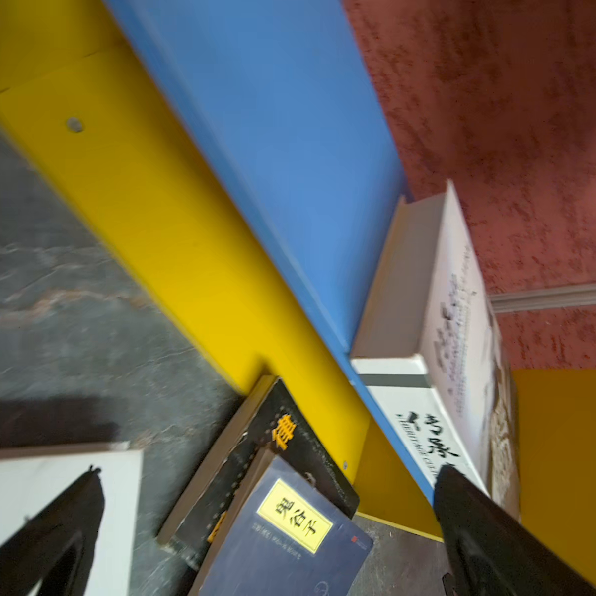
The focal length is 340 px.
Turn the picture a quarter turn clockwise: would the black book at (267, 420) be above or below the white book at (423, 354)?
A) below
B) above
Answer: B
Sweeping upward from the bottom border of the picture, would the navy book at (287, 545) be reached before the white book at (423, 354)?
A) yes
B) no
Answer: A
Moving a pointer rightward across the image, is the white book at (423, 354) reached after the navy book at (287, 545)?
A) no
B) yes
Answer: B
